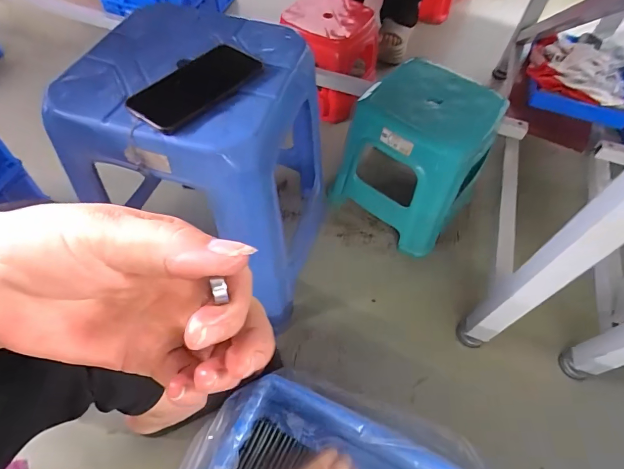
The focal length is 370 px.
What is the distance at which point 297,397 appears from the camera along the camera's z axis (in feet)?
1.853

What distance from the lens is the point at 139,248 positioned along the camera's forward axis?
0.475 feet

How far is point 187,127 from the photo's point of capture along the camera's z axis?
0.412 metres

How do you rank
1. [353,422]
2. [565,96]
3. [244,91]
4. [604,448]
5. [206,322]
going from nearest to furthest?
[206,322] → [244,91] → [353,422] → [604,448] → [565,96]

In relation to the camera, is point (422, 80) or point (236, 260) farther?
point (422, 80)

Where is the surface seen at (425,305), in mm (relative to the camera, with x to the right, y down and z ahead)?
(236, 146, 772)

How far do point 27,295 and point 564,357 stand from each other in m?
0.856

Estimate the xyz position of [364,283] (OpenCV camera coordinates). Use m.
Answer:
(0.112, 0.105, 0.799)

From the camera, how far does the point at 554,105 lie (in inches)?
34.32

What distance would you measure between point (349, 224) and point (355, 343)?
271mm

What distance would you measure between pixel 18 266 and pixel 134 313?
0.054 meters

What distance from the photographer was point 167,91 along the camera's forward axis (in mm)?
445

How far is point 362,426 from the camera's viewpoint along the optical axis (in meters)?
0.546

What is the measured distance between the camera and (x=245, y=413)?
21.40 inches

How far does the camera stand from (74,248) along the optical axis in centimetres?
14.6

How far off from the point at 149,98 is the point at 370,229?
55.7 centimetres

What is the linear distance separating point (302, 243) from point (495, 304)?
0.396 metres

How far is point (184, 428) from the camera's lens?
62.7 cm

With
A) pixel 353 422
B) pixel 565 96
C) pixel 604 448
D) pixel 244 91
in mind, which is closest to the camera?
pixel 244 91

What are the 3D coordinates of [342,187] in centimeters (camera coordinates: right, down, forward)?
(6.7, -10.5, 83.0)

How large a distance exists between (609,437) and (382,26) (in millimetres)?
1137

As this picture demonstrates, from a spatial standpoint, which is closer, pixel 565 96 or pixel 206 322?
pixel 206 322
